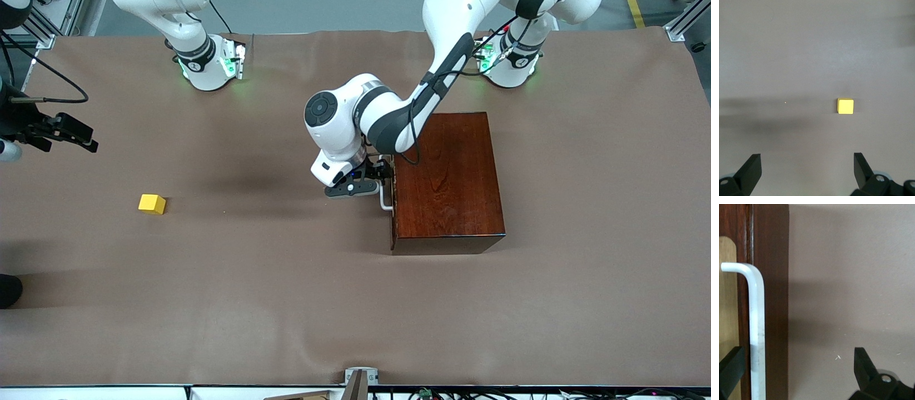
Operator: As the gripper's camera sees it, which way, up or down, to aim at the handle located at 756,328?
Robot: up
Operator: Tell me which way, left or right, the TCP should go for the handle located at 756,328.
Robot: left
